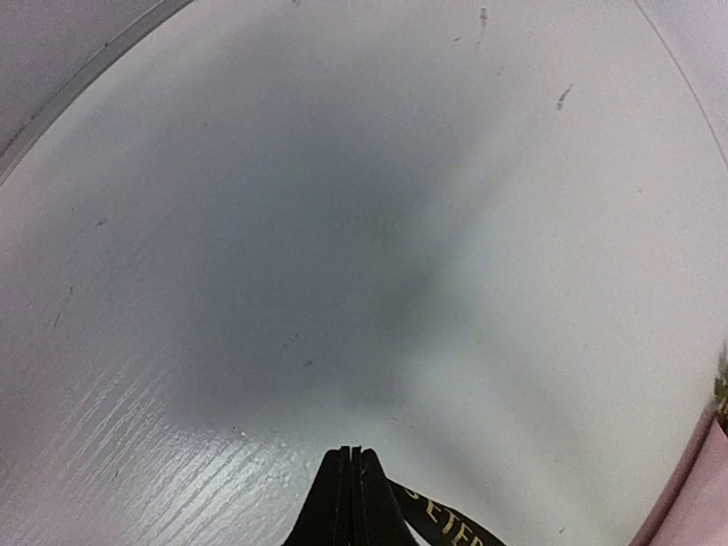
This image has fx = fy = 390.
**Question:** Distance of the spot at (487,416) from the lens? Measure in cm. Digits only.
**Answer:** 16.0

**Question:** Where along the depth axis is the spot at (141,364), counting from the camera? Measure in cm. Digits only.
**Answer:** 12.2

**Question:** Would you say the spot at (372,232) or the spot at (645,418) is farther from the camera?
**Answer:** spot at (645,418)

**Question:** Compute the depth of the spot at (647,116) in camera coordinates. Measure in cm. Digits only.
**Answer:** 20.7

